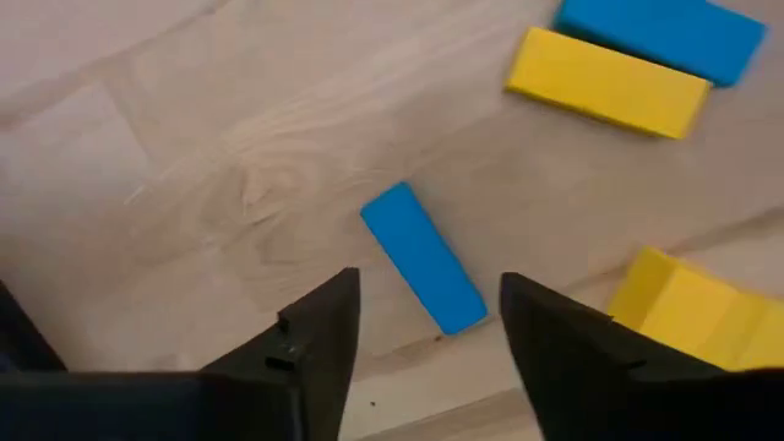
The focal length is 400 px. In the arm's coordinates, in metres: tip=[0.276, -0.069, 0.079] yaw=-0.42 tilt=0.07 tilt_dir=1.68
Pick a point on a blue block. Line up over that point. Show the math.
Blue block: pixel (422, 256)
Going straight down, the gripper lands at: (424, 221)
Offset right in the picture ≈ -0.001 m
Offset up in the picture ≈ -0.016 m
Picture right, in the arm's axes = (cos(yaw), sin(yaw)) = (cos(-0.42), sin(-0.42)) = (0.913, -0.408)
Picture up, in the arm's axes = (-sin(yaw), cos(yaw)) = (0.408, 0.913)
Move = offset right · picture right + offset up · picture up = -0.001 · (0.913, -0.408) + (-0.016) · (0.408, 0.913) = (-0.007, -0.014) m
New position = tip + move = (0.276, -0.069) + (-0.007, -0.014) = (0.269, -0.083) m
Length of the move = √((-0.007)² + (-0.014)²) = 0.016 m
Lined up before the move (within 0.02 m)? 0.016 < 0.02, so yes
